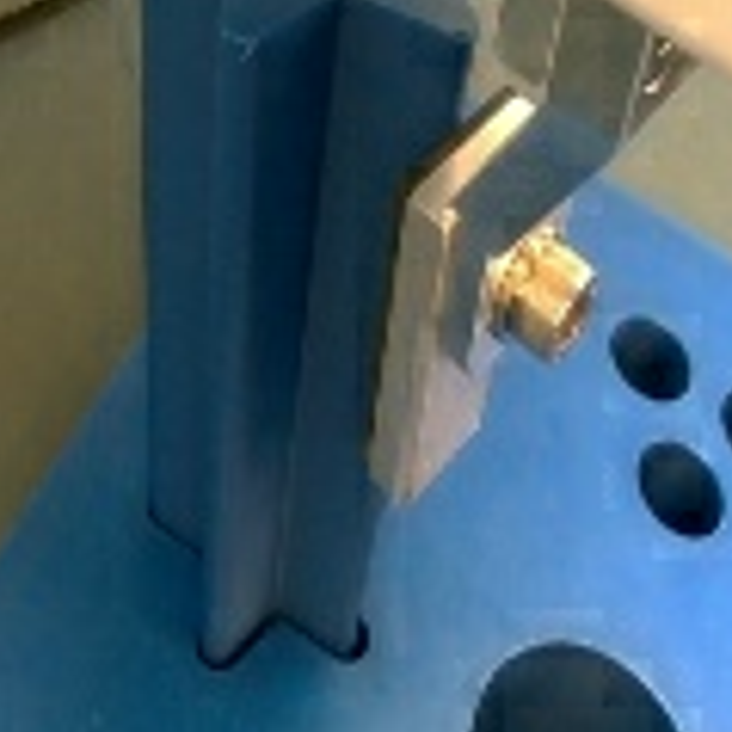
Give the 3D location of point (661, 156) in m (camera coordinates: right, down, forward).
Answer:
(0.098, -0.051, 0.347)

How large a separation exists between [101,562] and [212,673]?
26mm

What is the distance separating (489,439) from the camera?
206mm

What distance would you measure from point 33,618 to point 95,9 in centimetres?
20.3

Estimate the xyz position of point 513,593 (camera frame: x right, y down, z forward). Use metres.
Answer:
(0.028, 0.033, 0.189)

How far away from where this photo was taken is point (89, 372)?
0.25 metres

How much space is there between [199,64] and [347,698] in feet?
0.28

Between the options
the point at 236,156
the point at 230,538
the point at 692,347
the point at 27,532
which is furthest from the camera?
the point at 692,347

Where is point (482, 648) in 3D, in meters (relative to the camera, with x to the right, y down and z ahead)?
(0.022, 0.040, 0.181)

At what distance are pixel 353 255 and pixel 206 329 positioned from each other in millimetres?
27

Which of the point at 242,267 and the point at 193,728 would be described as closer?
the point at 242,267

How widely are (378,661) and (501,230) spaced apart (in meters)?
0.08

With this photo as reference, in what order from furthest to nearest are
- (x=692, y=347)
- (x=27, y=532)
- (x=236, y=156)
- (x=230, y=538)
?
(x=692, y=347)
(x=27, y=532)
(x=230, y=538)
(x=236, y=156)

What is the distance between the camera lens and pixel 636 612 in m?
0.19

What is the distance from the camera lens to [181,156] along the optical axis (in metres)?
0.14

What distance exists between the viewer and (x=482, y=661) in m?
0.18

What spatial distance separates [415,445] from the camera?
13.7 centimetres

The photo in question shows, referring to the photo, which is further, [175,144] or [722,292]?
[722,292]

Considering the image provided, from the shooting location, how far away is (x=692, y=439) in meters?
0.22

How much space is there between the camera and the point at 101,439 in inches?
7.28

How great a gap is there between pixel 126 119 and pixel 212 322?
18.0 cm

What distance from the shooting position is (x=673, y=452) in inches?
8.55
